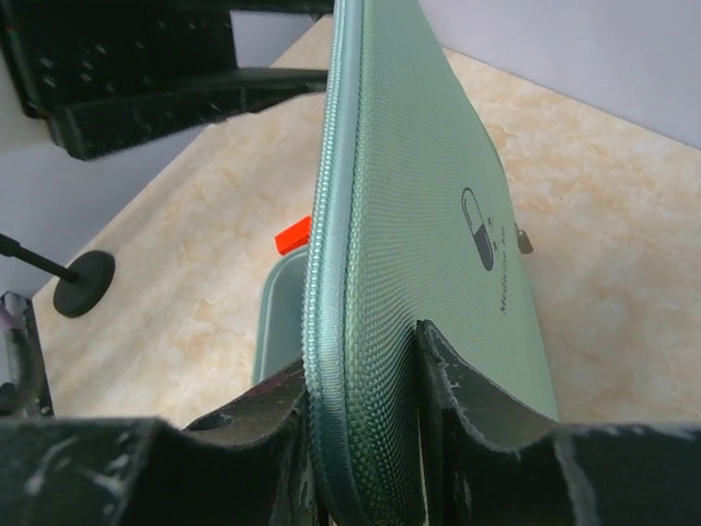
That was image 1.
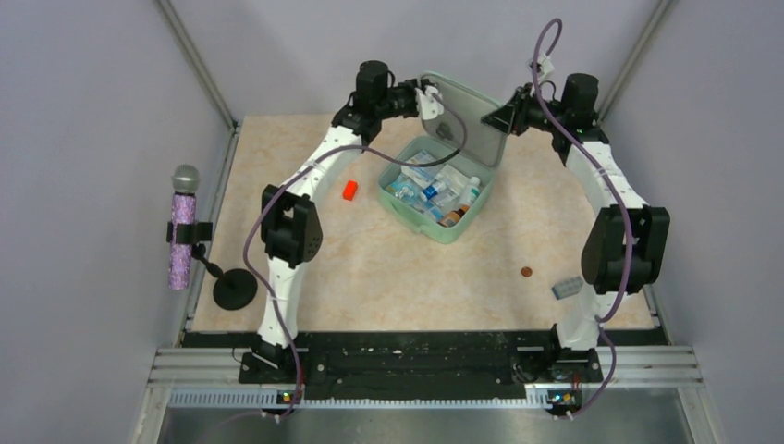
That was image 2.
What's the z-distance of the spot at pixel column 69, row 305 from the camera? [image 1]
about 72.7 cm
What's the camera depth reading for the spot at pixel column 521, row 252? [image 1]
about 42.6 cm
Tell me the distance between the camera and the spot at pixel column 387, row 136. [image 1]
about 14.2 cm
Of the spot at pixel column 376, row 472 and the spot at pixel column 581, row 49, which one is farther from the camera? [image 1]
the spot at pixel column 581, row 49
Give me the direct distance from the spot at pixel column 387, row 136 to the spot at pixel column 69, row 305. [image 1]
about 72.7 cm
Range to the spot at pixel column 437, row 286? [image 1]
about 15.6 cm
